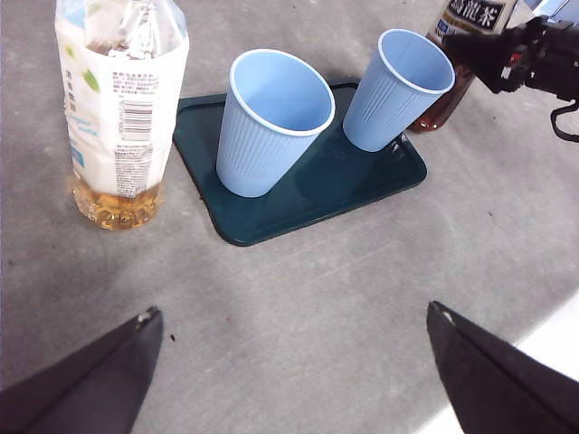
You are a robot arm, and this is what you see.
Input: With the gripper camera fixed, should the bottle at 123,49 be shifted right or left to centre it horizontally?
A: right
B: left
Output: A
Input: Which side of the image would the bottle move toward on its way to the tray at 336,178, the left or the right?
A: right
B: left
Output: A
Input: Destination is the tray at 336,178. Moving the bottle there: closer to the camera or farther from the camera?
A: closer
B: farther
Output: B
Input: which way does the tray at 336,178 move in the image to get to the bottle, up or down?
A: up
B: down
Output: A
